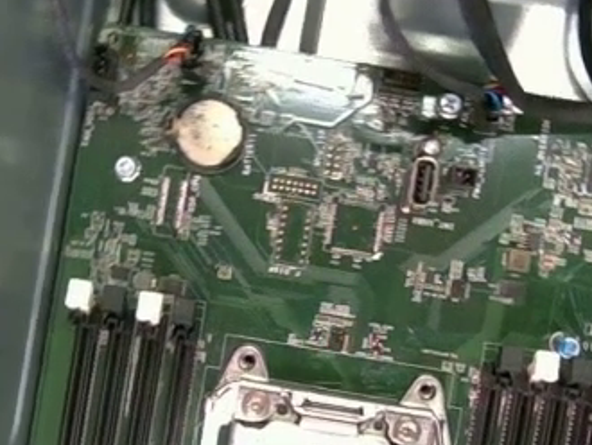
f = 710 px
Prompt: From this vantage point, how far off is the surface at (133,284)? In centimetres, please. Digits only.
Response: 21.7

Prompt: From this vantage point, how far off is the surface at (282,47)? In centimetres, please. Digits only.
Response: 24.1

Prompt: From this vantage point, how far off is the surface at (447,375)? In centimetres, please. Digits only.
Response: 21.5

Prompt: From this vantage point, how far off is the surface at (501,101)? In centimetres, please. Digits only.
Response: 20.3

